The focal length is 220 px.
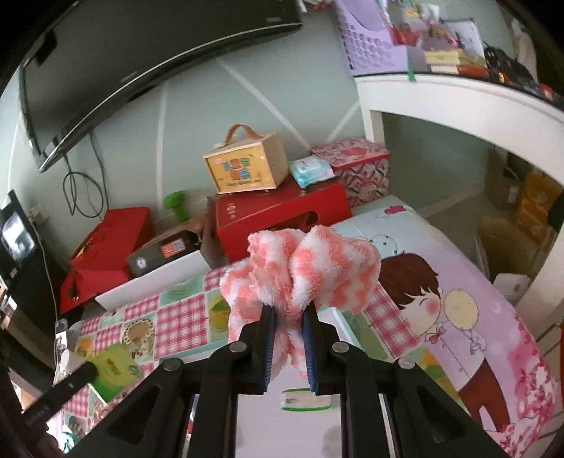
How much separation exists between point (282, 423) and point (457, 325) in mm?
258

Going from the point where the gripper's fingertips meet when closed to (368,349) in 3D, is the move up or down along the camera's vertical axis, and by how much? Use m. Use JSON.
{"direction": "down", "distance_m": 0.095}

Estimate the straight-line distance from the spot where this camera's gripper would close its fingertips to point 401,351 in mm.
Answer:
199

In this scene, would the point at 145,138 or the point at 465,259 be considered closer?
the point at 465,259

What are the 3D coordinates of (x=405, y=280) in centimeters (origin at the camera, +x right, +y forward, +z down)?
(18.6, 29.7, 5.0)

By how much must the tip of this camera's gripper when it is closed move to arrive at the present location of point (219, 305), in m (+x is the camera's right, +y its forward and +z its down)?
(-0.120, 0.237, 0.066)

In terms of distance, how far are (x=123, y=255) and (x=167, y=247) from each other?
155 mm

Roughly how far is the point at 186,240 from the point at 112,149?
1.558 feet

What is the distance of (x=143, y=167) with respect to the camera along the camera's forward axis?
0.570 meters

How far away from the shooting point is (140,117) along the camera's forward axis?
1.548 feet

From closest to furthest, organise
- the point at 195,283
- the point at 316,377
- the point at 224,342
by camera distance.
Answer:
the point at 316,377 < the point at 224,342 < the point at 195,283

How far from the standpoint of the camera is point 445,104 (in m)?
0.266

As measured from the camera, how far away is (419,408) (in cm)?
4.1

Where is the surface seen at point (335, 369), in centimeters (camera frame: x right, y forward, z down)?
(1.8, 6.8, 4.4)

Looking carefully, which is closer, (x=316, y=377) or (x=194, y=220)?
(x=316, y=377)

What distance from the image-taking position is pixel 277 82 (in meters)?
0.524

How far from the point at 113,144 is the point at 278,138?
1.836 ft

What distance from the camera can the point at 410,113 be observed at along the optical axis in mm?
382

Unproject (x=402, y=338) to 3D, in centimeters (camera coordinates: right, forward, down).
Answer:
(15.3, 23.8, 11.8)

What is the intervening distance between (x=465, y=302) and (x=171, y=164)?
813 mm

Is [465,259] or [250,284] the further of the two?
[465,259]

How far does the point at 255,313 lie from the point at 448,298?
11.25 inches

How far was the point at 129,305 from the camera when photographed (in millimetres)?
424

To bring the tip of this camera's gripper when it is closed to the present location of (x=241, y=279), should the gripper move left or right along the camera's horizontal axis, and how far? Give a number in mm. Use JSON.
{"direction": "left", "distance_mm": 25}

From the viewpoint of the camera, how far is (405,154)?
76.1cm

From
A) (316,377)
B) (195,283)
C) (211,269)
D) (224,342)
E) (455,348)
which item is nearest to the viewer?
(316,377)

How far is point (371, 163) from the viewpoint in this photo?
0.545 meters
